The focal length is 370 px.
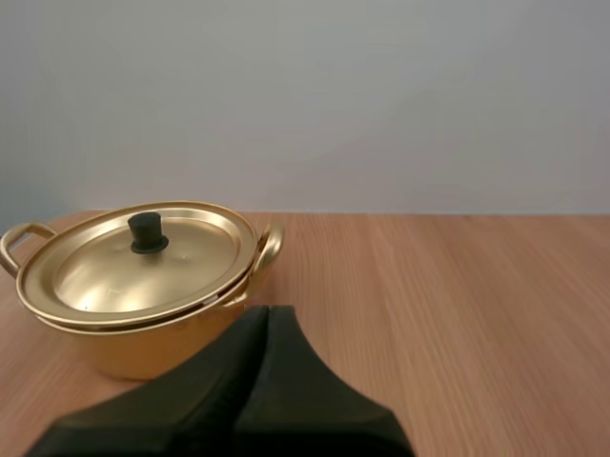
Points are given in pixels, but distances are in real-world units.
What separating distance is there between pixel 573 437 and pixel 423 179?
31.3cm

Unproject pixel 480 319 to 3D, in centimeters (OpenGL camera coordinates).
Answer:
(14.7, -8.0, -32.0)

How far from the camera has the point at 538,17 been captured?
38.1 cm

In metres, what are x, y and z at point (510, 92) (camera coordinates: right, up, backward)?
(0.226, 0.154, -0.419)

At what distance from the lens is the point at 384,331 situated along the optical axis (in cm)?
30.8

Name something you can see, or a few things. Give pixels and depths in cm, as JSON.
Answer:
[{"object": "pot", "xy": [144, 287], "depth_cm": 24.6}]

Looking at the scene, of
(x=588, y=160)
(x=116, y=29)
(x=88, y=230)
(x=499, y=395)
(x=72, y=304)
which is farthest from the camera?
(x=588, y=160)

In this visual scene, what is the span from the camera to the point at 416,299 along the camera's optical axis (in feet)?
1.128

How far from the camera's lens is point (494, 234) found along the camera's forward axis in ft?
1.470

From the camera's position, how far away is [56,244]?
28.3 cm

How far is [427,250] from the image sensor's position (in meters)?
0.418

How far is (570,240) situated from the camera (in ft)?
1.430

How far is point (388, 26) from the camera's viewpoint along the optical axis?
38.8 centimetres

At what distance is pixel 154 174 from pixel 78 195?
117mm

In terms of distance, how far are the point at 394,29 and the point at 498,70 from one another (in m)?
0.127

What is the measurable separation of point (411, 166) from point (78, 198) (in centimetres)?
44.6

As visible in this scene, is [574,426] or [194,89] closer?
[574,426]

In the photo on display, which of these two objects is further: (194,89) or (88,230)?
(194,89)
